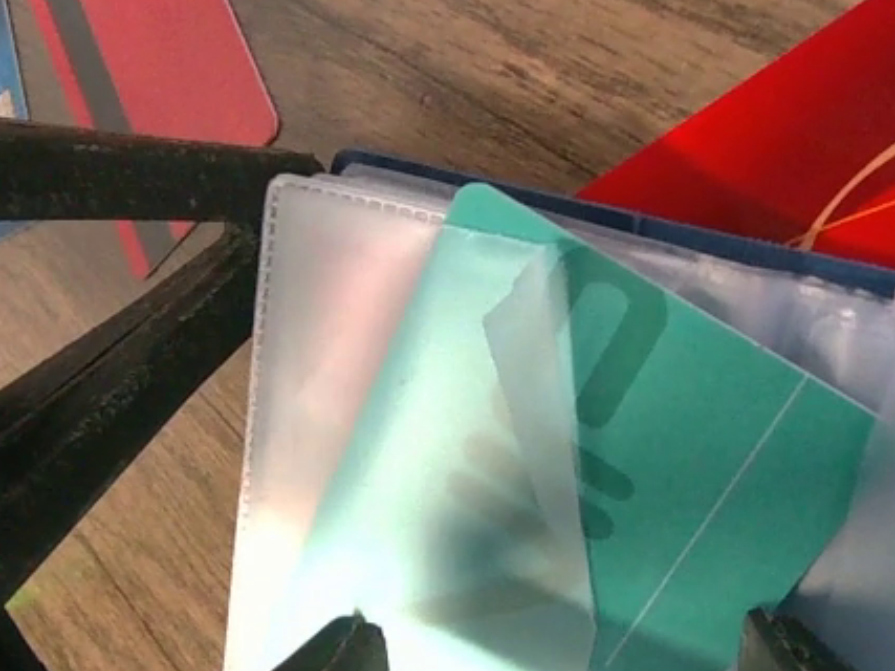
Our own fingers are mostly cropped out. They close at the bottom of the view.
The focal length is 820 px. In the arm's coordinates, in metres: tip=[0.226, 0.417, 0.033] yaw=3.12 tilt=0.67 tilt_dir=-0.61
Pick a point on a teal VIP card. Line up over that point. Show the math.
Teal VIP card: pixel (581, 474)
Going straight down, the gripper lands at: (584, 653)
Gap right in the image ≈ 0.002 m
Gap up in the image ≈ 0.023 m
Image right, in the arm's axes = (cos(yaw), sin(yaw)) = (cos(3.12), sin(3.12)) = (-1.000, 0.022)
Image up, in the arm's axes = (-sin(yaw), cos(yaw)) = (-0.022, -1.000)
Move = gap right * image right + gap up * image up = 0.002 * (-1.000, 0.022) + 0.023 * (-0.022, -1.000) = (-0.003, -0.023) m
Goal = tip + move = (0.226, 0.417) + (-0.003, -0.023) = (0.223, 0.394) m
Distance to move = sqrt((-0.003)^2 + (-0.023)^2) = 0.023 m
Lined up to begin with (within 0.02 m)? 0.023 >= 0.02, so no
